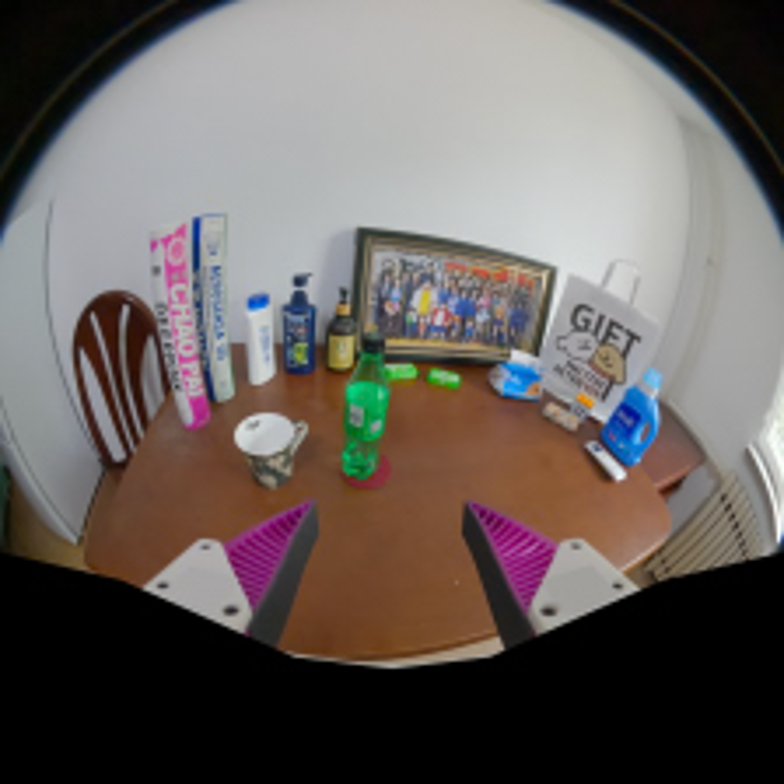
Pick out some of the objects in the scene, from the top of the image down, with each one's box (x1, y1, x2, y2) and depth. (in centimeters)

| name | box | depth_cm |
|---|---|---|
| pink and white box | [150, 220, 210, 430] | 32.9 |
| framed group photo | [354, 228, 556, 364] | 80.3 |
| white gift bag | [542, 262, 658, 420] | 69.8 |
| dark blue pump bottle | [284, 273, 315, 374] | 64.9 |
| white shampoo bottle | [245, 294, 276, 385] | 58.8 |
| green plastic bottle | [343, 332, 392, 480] | 40.1 |
| blue tissue pack | [490, 350, 542, 399] | 77.1 |
| blue detergent bottle | [602, 368, 662, 466] | 58.8 |
| green plastic bottle | [427, 368, 462, 388] | 78.2 |
| white patterned mug | [234, 413, 308, 490] | 46.9 |
| white remote control | [584, 441, 626, 483] | 62.8 |
| red round coaster | [340, 455, 392, 490] | 52.6 |

